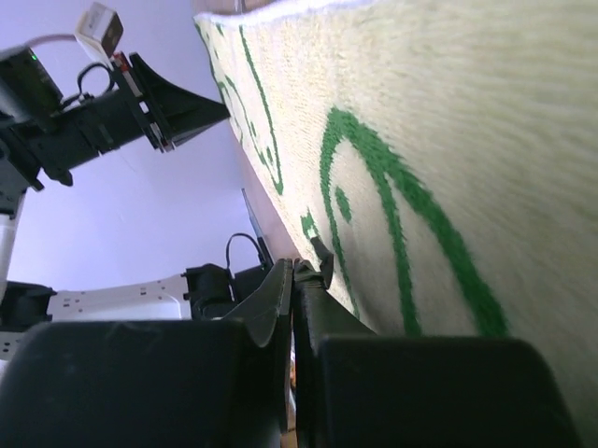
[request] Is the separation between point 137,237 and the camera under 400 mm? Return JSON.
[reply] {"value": false}
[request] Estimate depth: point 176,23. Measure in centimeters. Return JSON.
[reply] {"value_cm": 67}
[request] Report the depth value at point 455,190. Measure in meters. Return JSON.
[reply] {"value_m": 0.06}
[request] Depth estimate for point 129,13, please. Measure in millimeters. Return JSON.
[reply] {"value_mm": 650}
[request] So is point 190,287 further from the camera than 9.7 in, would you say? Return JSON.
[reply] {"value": true}
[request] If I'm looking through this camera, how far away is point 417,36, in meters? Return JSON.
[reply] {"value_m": 0.06}
